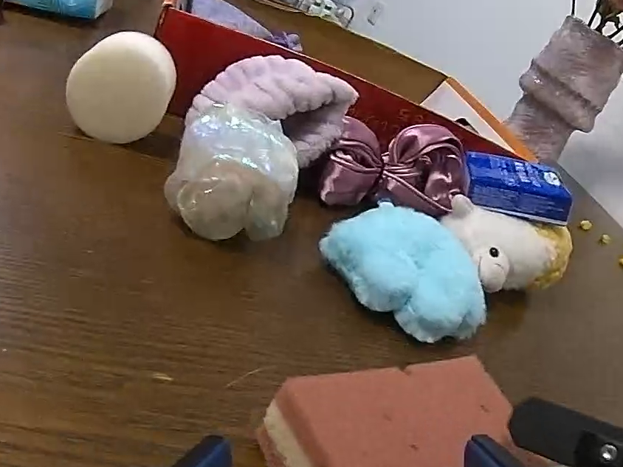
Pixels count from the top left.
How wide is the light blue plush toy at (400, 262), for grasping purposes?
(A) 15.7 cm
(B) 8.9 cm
(B)
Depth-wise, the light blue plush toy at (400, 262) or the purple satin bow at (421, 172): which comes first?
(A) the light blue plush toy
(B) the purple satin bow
(A)
